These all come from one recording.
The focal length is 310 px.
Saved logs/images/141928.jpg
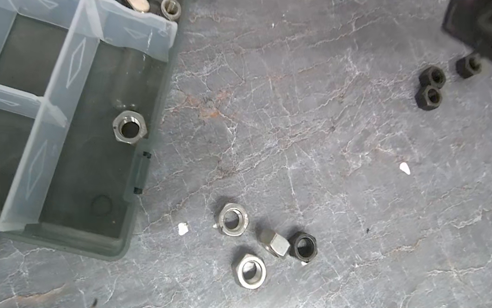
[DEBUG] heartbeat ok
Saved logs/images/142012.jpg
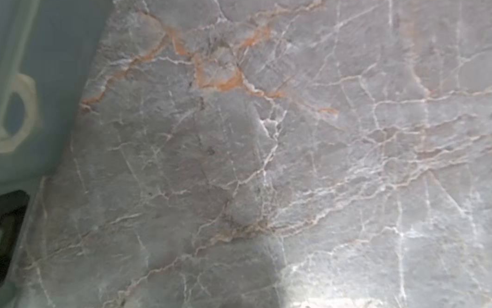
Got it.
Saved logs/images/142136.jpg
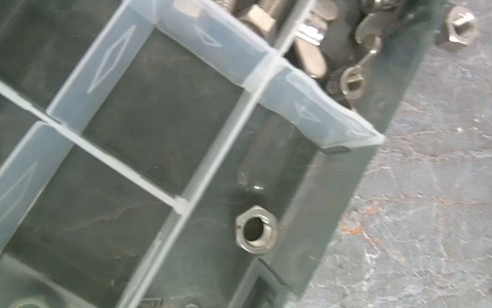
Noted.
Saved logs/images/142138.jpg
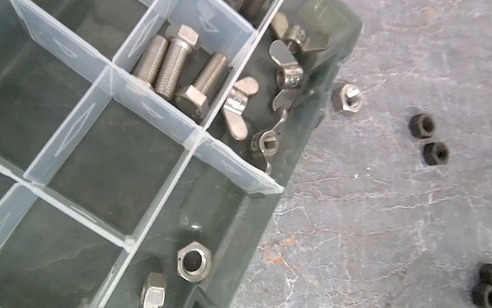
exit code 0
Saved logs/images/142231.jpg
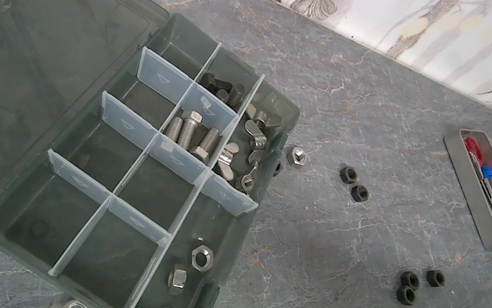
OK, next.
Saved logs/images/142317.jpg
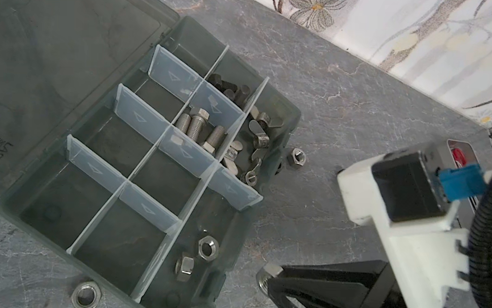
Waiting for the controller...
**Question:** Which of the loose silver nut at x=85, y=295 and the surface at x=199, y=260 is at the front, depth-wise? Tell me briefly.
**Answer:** That would be the loose silver nut at x=85, y=295.

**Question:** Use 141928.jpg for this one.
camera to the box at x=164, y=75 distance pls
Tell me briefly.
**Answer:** Estimated at 22.5 cm.

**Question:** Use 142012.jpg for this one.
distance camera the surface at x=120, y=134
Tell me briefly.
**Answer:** Roughly 10.3 cm from the viewpoint.

